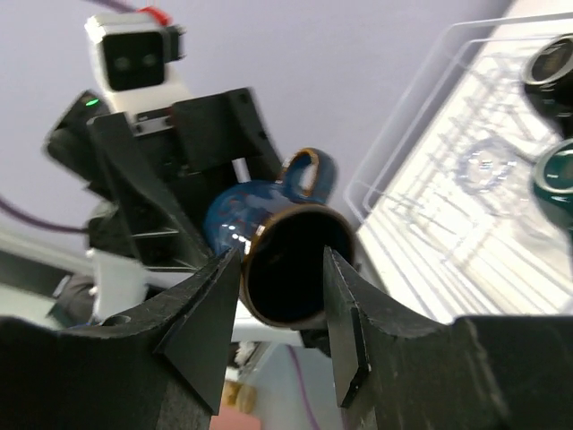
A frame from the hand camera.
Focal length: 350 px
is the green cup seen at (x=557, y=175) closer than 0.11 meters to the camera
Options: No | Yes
No
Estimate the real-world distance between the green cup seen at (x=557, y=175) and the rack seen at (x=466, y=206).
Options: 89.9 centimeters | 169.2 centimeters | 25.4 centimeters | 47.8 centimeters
25.4 centimeters
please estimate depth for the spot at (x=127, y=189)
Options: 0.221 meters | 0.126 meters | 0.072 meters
0.221 meters
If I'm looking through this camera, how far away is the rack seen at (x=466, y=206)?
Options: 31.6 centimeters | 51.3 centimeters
51.3 centimeters
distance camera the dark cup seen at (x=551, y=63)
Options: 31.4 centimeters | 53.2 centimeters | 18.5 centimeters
31.4 centimeters
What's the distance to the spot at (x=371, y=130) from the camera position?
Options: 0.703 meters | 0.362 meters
0.703 meters
